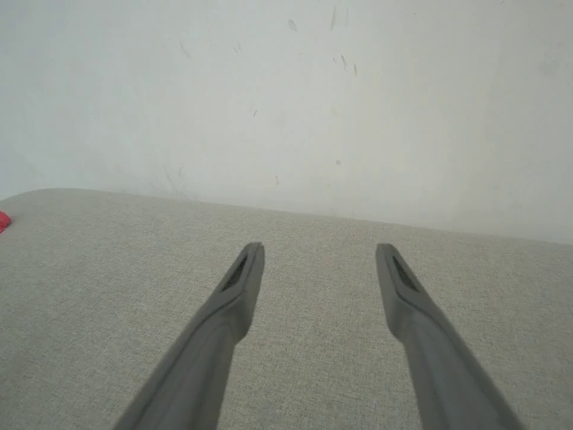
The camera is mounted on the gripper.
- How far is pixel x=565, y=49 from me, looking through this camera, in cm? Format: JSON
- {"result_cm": 33.0}
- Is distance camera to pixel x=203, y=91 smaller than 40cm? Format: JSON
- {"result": false}
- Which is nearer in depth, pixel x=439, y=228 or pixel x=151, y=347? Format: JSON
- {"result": "pixel x=151, y=347"}
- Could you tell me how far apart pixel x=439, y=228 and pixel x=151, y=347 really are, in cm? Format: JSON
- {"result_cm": 48.0}
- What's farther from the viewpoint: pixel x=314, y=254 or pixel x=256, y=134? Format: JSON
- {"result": "pixel x=256, y=134"}
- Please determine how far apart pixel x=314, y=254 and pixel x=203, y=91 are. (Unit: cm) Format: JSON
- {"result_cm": 38.8}
